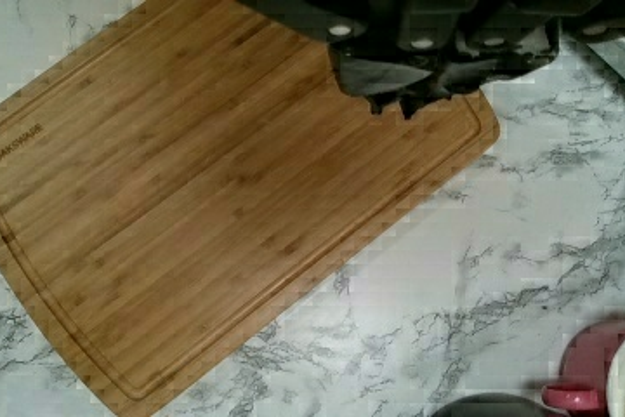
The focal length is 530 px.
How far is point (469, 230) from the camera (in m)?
0.46
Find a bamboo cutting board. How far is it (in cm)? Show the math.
Position in the image: (210, 200)
Edges: (113, 25), (317, 282)
Apparent size = sqrt((317 - 113)^2 + (282 - 25)^2) = 328 px
Physical size ≈ 29.5 cm
Distance from the camera = focal length * physical size / apparent size = 530 * 29.5 / 328 = 47.7 cm
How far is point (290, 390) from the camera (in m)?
0.44
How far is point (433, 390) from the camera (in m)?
0.44
